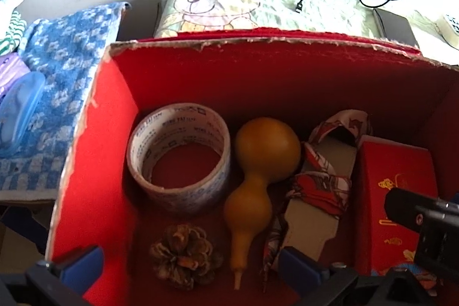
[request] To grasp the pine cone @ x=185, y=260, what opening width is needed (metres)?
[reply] 0.046 m or so.
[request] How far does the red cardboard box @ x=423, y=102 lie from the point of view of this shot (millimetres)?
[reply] Estimated at 183 mm.
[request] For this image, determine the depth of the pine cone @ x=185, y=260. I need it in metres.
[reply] Somewhere near 0.193 m.
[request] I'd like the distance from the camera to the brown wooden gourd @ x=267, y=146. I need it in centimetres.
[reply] The brown wooden gourd @ x=267, y=146 sits about 21.4 cm away.
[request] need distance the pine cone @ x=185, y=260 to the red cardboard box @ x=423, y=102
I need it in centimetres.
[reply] Around 24.9 cm.
